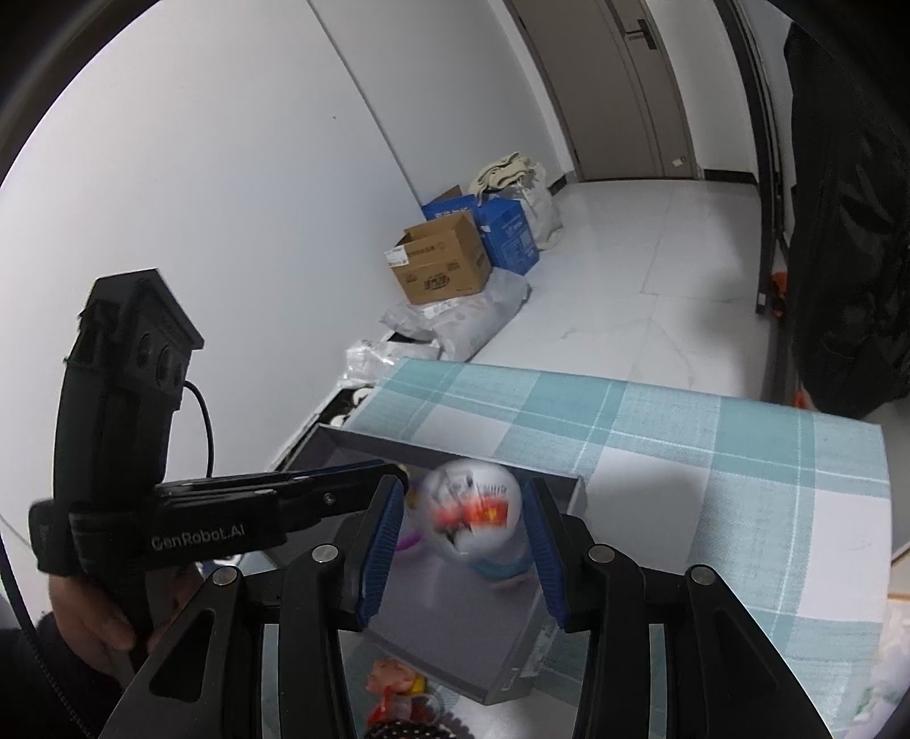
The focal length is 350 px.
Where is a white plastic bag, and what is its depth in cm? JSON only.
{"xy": [462, 324], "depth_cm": 98.8}
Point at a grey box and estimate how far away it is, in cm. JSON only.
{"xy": [478, 637], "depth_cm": 14.7}
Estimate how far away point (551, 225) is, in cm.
136.6
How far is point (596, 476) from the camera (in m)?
0.19
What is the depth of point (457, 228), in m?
0.93
